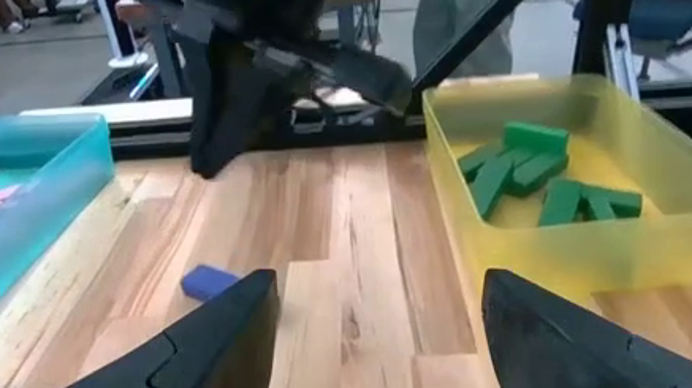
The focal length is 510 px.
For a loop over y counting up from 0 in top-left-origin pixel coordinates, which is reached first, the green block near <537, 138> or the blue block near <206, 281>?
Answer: the green block
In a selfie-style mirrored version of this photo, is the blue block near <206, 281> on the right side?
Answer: yes
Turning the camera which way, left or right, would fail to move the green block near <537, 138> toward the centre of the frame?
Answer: left
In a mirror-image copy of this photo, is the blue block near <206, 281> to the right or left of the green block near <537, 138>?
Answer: right
